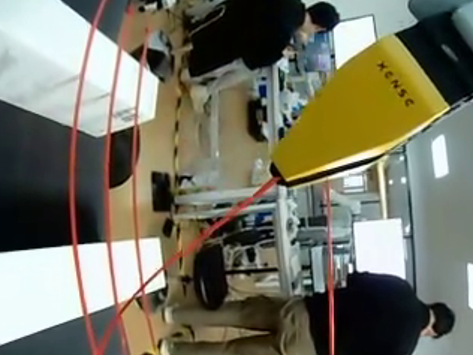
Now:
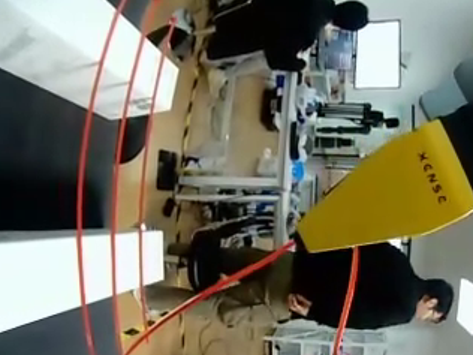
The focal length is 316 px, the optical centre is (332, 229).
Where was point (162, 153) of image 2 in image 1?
[154, 175]
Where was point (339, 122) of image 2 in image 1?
hidden
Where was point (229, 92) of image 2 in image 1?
[214, 107]
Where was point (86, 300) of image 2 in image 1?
[87, 309]
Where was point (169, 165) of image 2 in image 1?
[163, 186]
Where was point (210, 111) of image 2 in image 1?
[197, 129]
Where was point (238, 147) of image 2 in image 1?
[230, 161]
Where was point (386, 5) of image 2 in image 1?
[356, 2]
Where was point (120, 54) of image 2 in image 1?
[100, 66]
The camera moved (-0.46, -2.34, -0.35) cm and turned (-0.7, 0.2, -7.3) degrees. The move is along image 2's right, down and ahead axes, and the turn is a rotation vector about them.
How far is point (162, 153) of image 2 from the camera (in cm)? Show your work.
In image 1: (154, 175)
Lens distortion: too large to triangulate
Estimated depth ≈ 163.8 cm
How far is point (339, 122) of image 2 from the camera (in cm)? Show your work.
In image 1: hidden, so can't triangulate
Estimated depth ≈ 410.9 cm
